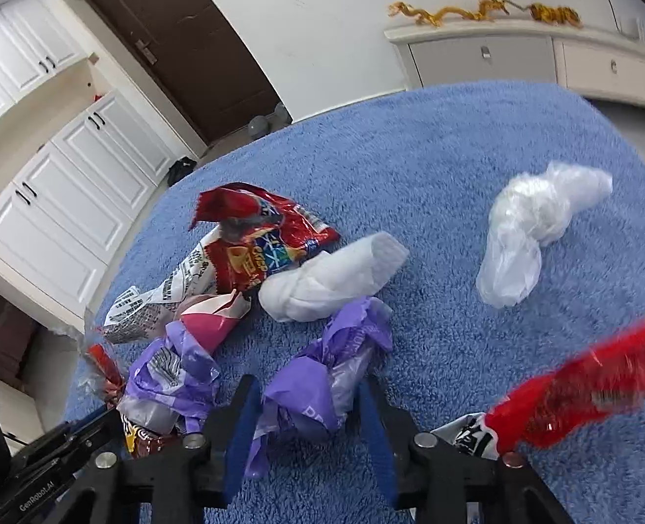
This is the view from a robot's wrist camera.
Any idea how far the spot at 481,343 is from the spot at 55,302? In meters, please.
About 1.788 m, straight-line.

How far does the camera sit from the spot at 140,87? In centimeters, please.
Around 164.0 cm.

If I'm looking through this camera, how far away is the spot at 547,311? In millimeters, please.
101 mm or so.

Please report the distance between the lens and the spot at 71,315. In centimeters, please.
The camera is 120.2 cm from the spot at 71,315.

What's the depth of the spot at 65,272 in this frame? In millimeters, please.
1209 mm, roughly.

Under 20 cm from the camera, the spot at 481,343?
yes

